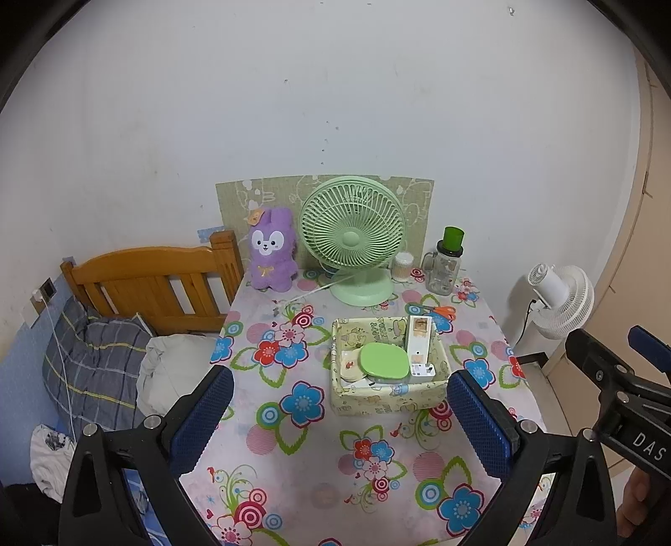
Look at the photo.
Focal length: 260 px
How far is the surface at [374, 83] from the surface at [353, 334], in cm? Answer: 57.9
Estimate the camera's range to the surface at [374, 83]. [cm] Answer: 45.4
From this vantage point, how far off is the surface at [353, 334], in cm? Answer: 49.6
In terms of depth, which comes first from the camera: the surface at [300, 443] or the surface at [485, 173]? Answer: surface at [300, 443]
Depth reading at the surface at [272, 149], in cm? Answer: 55.7
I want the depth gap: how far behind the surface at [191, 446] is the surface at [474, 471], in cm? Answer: 25.6
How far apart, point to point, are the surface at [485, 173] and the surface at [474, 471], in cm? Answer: 72.9
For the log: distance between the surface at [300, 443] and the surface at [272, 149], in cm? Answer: 64.6
